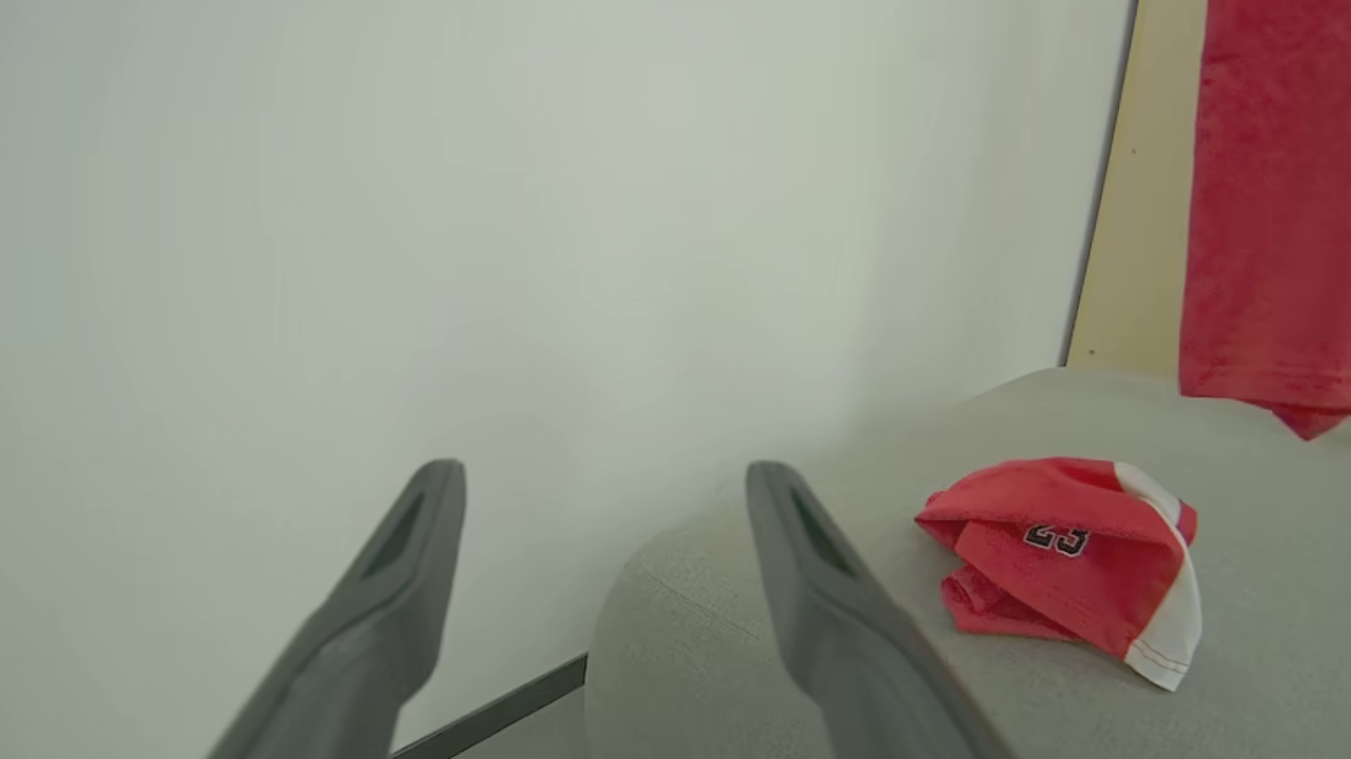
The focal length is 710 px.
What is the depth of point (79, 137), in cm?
51.2
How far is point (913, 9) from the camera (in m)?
1.098
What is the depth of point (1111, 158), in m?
1.694
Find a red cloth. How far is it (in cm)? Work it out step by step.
Position in the image: (1068, 529)
Endpoints: (1041, 636), (1091, 459)
Size in the image = √((1091 - 1041)² + (636 - 459)²) = 184 px
Real size ≈ 12.3 cm
Depth = focal length × real size / size in the image = 710 × 12.3 / 184 = 47.5 cm
